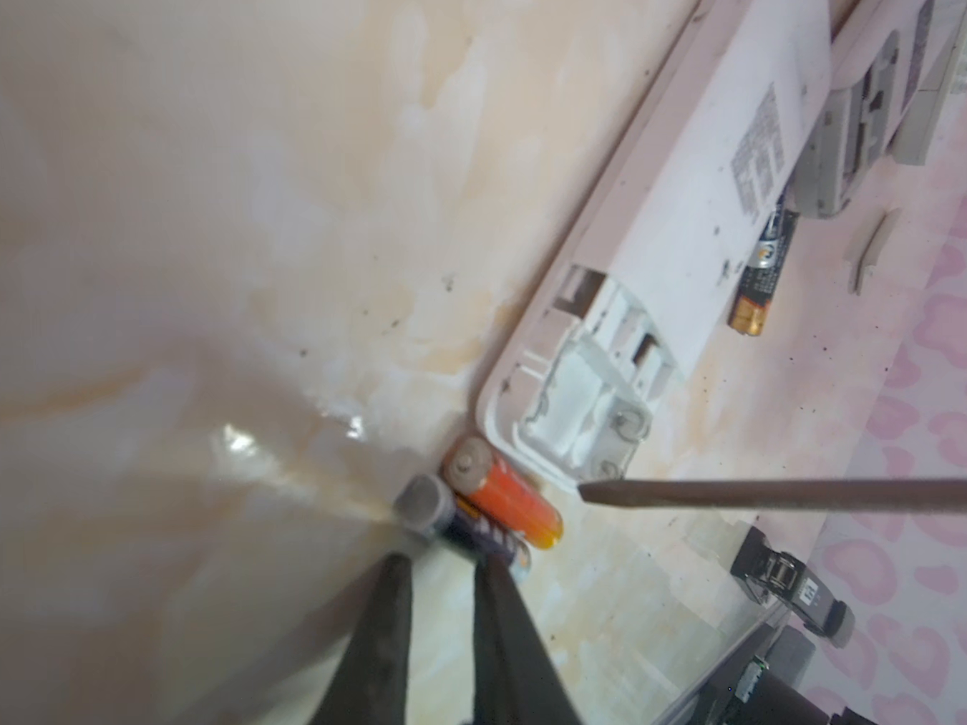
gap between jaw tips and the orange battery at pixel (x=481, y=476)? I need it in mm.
about 23 millimetres

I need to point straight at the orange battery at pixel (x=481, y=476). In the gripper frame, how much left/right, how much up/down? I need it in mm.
right by 8 millimetres and up by 20 millimetres

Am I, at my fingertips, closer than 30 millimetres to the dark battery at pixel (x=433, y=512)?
yes

